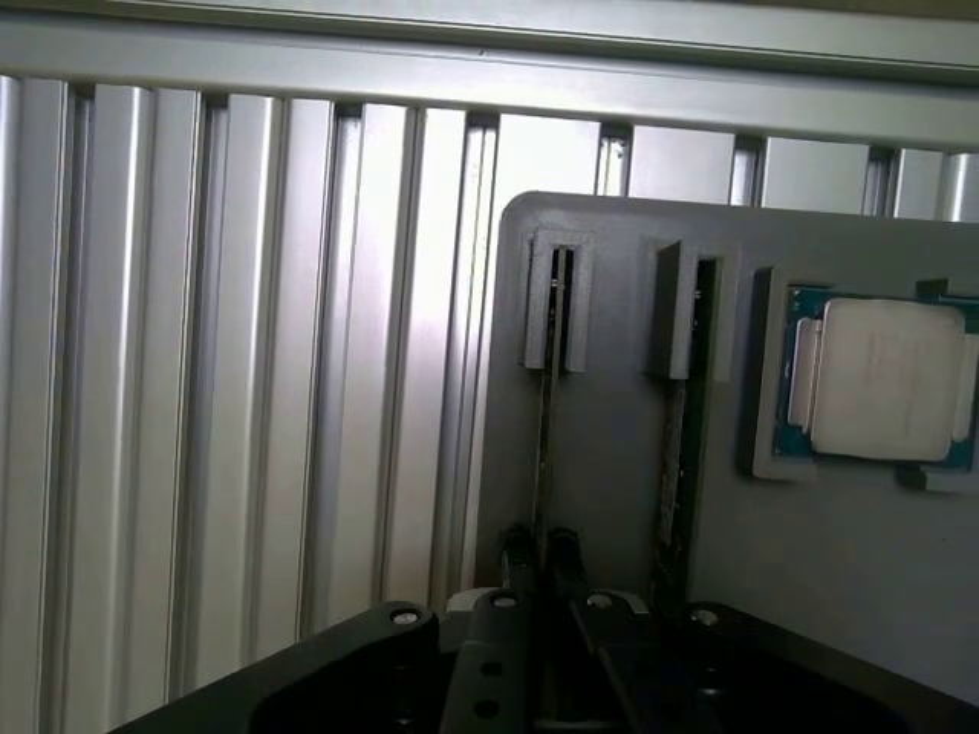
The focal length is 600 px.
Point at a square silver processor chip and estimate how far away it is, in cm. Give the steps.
Pixel: (889, 373)
Edges: (878, 459), (897, 301)
Span in pixels = √((897 − 878)² + (459 − 301)²) = 159 px
Actual span ≈ 4.2 cm
Depth = focal length × actual span ÷ span in pixels = 600 × 4.2 ÷ 159 = 15.8 cm
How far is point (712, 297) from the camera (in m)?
0.149
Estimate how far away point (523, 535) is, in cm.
15.7
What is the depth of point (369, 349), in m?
0.184
